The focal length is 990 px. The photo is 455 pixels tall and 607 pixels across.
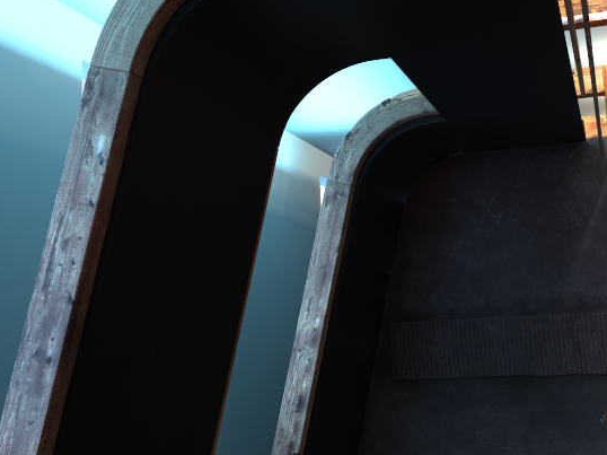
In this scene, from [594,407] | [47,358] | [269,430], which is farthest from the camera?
[269,430]

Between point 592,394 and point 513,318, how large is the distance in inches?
30.7

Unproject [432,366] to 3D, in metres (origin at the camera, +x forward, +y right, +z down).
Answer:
(8.17, 1.02, 1.08)

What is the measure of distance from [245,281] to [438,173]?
3.52m

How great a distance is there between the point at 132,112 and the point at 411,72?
2109mm

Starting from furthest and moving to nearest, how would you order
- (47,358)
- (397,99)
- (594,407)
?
(594,407) > (397,99) > (47,358)

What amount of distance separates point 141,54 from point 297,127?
18.4 feet

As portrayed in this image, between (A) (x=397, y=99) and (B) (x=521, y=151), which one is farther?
(B) (x=521, y=151)

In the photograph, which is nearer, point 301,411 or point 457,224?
point 301,411

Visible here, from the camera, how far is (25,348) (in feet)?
12.1

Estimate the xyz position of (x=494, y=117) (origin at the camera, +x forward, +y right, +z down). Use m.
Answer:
(6.72, 1.30, -0.74)

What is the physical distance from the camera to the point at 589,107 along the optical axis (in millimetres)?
9043

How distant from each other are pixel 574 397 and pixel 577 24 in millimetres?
3852

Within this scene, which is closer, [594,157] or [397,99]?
[397,99]

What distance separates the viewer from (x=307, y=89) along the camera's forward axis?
16.9 feet

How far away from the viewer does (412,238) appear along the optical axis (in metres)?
8.32

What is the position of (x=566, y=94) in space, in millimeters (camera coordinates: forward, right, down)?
(6100, 1629, -821)

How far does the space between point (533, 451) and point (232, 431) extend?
7.50ft

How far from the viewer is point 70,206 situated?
3.67 metres

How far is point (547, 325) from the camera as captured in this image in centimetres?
793

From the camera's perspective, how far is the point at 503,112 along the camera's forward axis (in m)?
6.54

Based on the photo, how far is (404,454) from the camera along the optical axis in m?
8.21

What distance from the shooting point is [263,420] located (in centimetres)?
828
